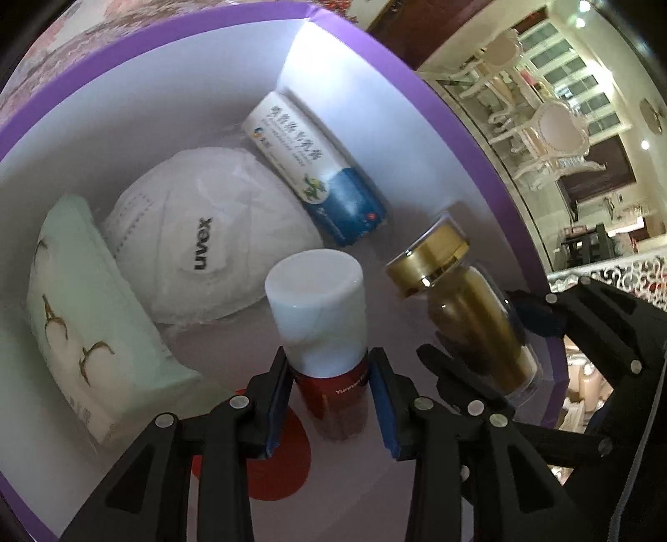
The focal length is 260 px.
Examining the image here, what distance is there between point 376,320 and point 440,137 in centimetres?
11.8

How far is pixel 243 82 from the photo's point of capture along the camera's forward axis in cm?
11.3

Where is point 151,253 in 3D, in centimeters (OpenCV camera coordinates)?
(-8.5, -1.6, 10.0)

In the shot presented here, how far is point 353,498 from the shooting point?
144 mm

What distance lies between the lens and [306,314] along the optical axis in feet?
0.222

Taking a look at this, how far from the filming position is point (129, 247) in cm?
9.5

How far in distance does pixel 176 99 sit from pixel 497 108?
308.9 cm

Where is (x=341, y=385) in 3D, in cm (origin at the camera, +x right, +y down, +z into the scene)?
(0.4, 3.4, 8.6)

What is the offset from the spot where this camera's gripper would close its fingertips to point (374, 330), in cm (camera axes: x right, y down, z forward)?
(3.0, -0.6, 3.6)

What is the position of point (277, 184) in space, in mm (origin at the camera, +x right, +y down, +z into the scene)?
(-30, -58, 135)

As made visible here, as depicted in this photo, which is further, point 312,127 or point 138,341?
point 312,127

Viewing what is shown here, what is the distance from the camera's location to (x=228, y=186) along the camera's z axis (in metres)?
0.120

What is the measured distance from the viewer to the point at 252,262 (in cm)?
12.1

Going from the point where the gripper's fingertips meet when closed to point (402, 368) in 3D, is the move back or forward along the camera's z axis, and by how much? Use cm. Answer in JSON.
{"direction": "forward", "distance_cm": 4.3}

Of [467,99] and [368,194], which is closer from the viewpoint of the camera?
[368,194]

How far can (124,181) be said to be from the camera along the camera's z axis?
4.00 inches

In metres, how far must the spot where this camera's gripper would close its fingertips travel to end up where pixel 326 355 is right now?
0.055

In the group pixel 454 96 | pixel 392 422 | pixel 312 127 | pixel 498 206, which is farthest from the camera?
pixel 454 96

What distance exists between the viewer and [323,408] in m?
0.093

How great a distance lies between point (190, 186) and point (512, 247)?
0.169 m

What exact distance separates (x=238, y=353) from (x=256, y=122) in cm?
13.6

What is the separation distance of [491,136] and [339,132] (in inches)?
104.01

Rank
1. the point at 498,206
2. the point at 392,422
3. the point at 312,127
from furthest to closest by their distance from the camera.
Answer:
the point at 312,127
the point at 498,206
the point at 392,422

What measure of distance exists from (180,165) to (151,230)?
0.039 m

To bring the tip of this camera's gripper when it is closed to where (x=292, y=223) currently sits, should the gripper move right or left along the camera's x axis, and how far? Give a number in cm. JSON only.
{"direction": "left", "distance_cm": 2.0}

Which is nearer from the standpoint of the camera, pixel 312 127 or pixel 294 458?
pixel 294 458

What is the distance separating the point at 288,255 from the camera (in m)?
0.133
